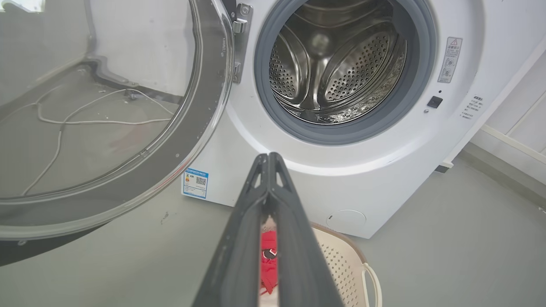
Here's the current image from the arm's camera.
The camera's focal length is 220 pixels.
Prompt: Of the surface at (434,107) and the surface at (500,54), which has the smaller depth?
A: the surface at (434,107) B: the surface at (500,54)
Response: B

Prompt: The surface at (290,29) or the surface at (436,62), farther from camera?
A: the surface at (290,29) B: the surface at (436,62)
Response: A

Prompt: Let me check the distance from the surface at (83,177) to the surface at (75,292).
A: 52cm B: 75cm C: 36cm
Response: C

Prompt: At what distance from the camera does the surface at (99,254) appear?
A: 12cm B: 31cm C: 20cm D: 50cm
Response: D

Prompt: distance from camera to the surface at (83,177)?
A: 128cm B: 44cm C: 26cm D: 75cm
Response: C

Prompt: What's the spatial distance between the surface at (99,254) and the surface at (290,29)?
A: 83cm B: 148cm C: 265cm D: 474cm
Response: A

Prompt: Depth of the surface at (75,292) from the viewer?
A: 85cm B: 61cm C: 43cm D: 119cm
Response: C

